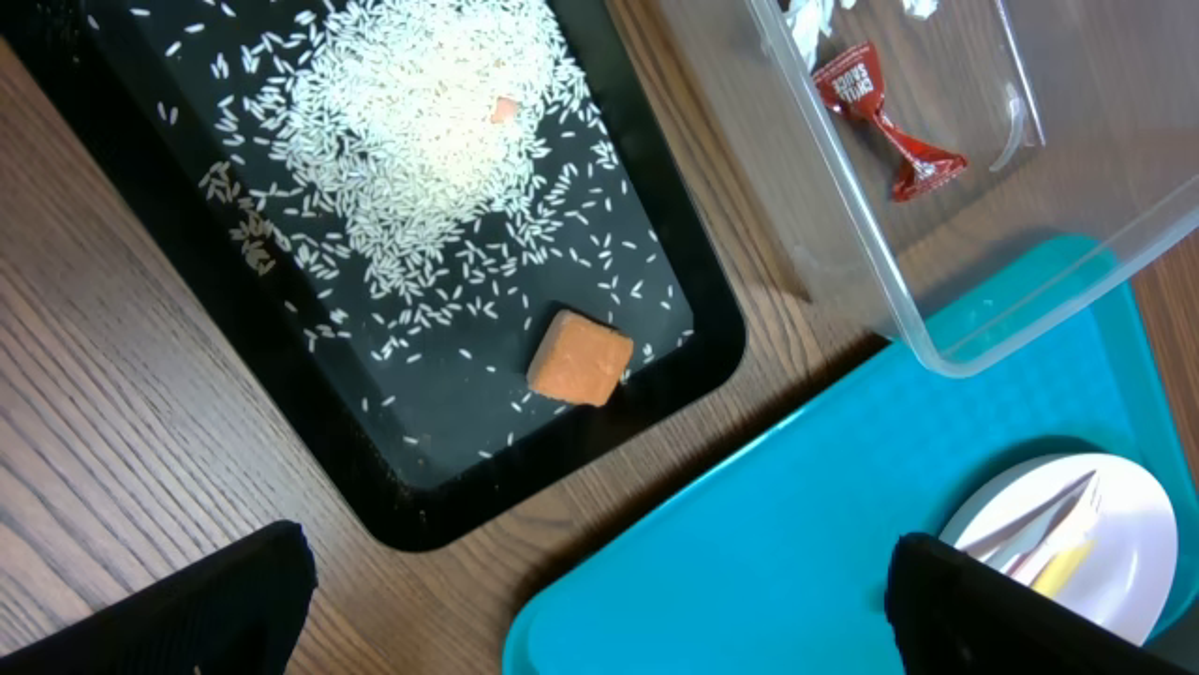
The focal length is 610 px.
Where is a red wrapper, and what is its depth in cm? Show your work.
Pixel: (847, 77)
Endpoints: (841, 56), (935, 187)
Span in the image = √((935 − 841)² + (187 − 56)²) = 161 px
Physical span ≈ 7.9 cm
Distance = focal length × physical span / span in the image = 610 × 7.9 / 161 = 29.9 cm
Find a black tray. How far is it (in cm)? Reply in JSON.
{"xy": [426, 467], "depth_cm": 29.3}
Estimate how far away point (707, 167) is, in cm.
29.4
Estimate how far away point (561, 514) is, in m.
0.318
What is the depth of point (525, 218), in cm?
27.7
